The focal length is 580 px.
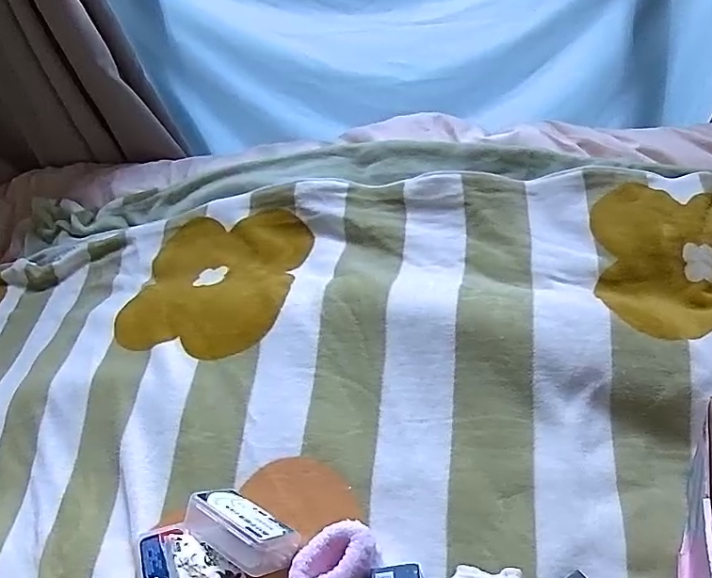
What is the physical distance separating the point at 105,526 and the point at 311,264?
0.350 metres

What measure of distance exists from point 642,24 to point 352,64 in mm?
495

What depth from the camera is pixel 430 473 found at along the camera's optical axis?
1.457 feet

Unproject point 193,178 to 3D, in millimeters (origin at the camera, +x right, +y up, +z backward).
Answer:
(-247, 176, -850)

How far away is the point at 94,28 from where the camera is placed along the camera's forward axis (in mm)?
851

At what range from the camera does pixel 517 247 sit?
59.8cm

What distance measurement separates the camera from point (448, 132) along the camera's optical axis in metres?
0.756

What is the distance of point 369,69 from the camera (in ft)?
3.262

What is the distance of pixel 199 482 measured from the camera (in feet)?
1.599

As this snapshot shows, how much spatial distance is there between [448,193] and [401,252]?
0.315 feet

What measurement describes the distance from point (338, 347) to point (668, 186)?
40.9 cm

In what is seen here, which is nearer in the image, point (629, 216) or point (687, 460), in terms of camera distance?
point (687, 460)

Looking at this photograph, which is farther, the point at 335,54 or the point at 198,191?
the point at 335,54

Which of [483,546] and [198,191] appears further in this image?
[198,191]

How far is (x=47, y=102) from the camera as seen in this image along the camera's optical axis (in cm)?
92.7

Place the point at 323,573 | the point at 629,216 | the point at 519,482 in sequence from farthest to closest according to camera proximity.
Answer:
1. the point at 629,216
2. the point at 519,482
3. the point at 323,573

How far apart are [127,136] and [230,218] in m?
0.395

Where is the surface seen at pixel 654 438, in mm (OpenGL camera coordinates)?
(242, -115, -416)

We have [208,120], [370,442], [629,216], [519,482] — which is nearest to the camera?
[519,482]

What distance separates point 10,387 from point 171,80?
2.173ft

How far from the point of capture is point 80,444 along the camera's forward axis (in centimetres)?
54.7

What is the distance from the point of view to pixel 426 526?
414 mm

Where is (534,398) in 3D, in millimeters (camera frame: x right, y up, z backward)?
(148, -90, -460)
